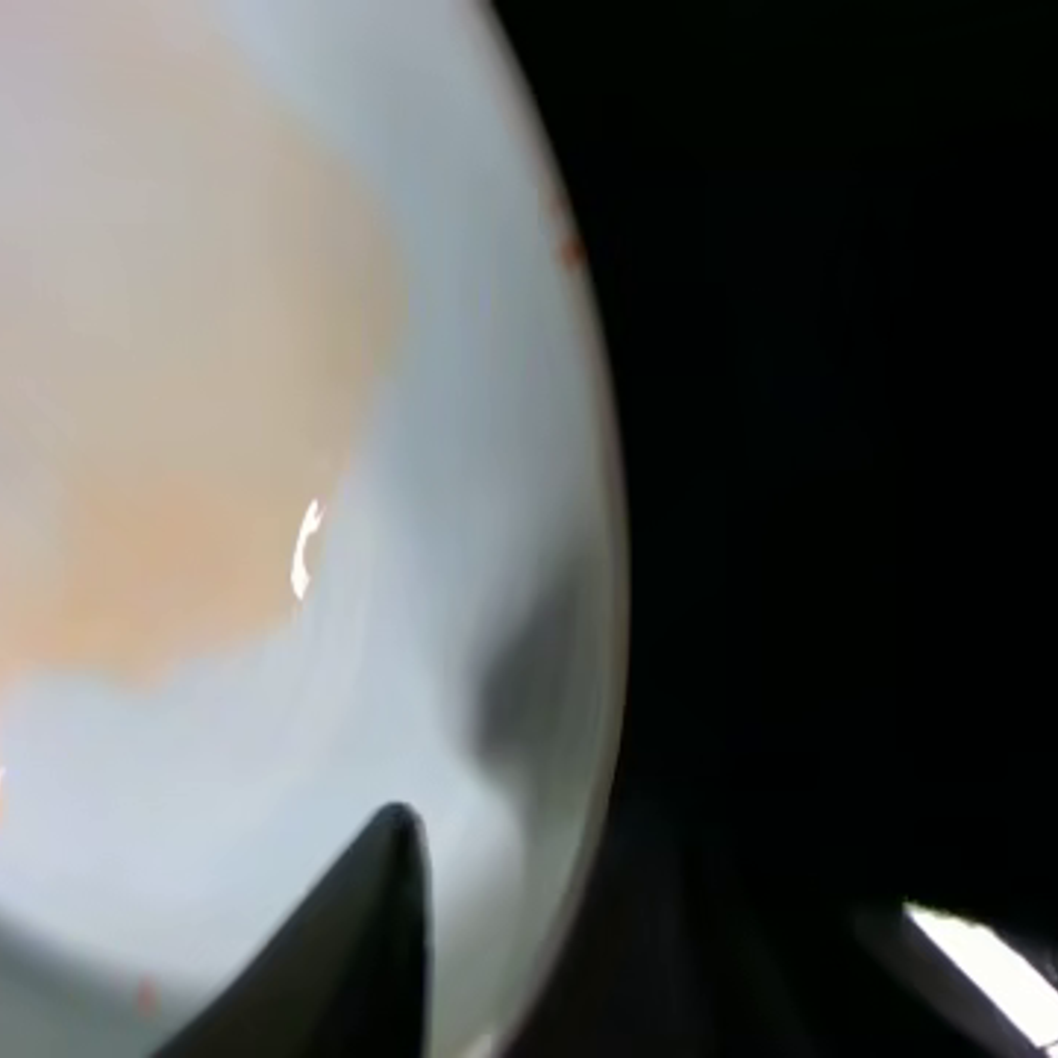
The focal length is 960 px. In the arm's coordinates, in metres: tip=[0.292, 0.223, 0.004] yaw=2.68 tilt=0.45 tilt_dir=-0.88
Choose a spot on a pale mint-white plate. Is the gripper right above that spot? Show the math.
Pale mint-white plate: at (430, 695)
Where the gripper would land: (580, 805)
Gap right in the image ≈ -0.020 m
Gap up in the image ≈ 0.010 m
Image right, in the arm's axes = (cos(yaw), sin(yaw)) = (cos(2.68), sin(2.68)) = (-0.895, 0.445)
Image up, in the arm's axes = (-sin(yaw), cos(yaw)) = (-0.445, -0.895)
Move = gap right × image right + gap up × image up = -0.020 × (-0.895, 0.445) + 0.010 × (-0.445, -0.895) = (0.013, -0.018) m
New position = tip + move = (0.292, 0.223) + (0.013, -0.018) = (0.305, 0.205) m
Distance to move = √(0.013² + (-0.018)²) = 0.022 m
Lined up (within 0.02 m)? 0.022 ≥ 0.02, so no
